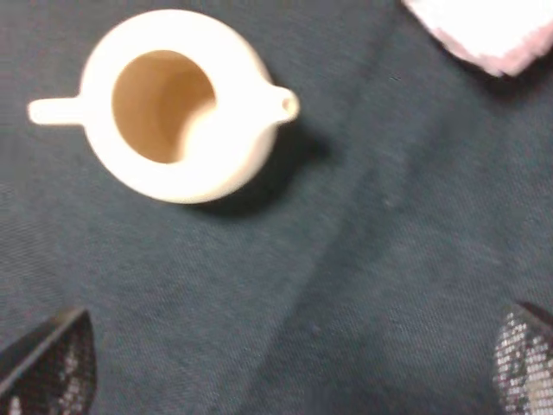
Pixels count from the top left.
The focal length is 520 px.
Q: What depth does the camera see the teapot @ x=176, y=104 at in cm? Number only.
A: 28.1
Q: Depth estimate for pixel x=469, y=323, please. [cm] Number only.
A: 28.5
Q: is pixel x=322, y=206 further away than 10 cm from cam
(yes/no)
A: yes
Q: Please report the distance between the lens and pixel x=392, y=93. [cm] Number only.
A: 27.2
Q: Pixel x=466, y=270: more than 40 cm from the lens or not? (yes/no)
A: no
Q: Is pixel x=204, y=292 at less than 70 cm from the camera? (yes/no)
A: yes
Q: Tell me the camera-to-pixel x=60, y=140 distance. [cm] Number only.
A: 29.1
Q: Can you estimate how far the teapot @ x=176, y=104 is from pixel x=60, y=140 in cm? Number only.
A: 6.8
